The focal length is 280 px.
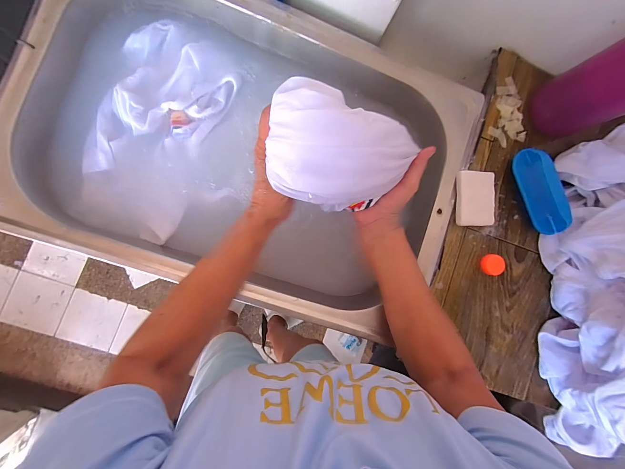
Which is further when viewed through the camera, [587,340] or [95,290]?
[95,290]

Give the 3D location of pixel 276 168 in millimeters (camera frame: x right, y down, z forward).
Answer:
(-38, -70, 294)

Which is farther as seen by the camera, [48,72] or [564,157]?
[564,157]

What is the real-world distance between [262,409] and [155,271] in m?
0.236

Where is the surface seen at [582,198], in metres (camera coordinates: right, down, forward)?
(0.416, -0.056, 0.430)

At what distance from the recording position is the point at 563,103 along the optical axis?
396 mm

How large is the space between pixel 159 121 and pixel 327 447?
44.7 cm

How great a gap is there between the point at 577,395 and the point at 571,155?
0.337 meters

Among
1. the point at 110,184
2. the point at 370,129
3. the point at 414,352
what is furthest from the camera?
the point at 110,184

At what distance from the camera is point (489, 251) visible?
424mm

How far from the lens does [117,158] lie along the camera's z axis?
40.0 centimetres

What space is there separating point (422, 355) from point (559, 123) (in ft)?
1.275

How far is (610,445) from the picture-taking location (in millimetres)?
390

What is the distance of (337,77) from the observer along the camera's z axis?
455 millimetres

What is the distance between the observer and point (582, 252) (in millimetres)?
388

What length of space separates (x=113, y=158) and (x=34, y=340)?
44.22 inches

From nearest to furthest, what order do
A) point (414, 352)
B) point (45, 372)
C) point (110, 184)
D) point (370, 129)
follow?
1. point (370, 129)
2. point (414, 352)
3. point (110, 184)
4. point (45, 372)

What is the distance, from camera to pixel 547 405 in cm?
43.4

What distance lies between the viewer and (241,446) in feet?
0.582

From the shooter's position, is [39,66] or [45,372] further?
[45,372]

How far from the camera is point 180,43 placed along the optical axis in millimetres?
417

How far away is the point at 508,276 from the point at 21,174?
0.685m

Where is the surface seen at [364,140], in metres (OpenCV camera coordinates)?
(0.054, -0.098, 0.290)
